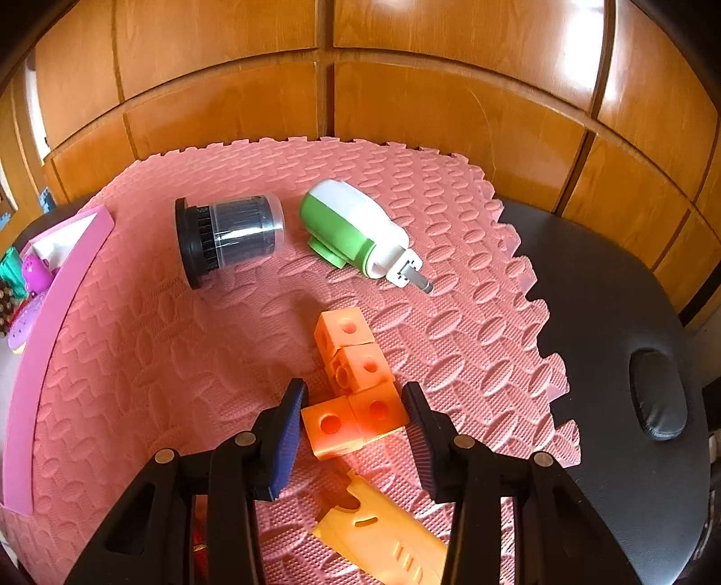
Prompt: the depth at pixel 480,117? (in centimetres) Number only.
Response: 27.2

Prompt: Let me know the depth of pixel 355,212. (in centimetres) Number only.
Response: 13.5

Prompt: what is distance of pixel 173,365 to the camera
(in centimetres) Number only.
Response: 12.9

Prompt: Please report the distance between the lens and pixel 561,296. (in centimetres) Number only.
Response: 18.2

Prompt: i need the depth for pixel 214,348
(in centimetres) Number only.
Response: 13.7

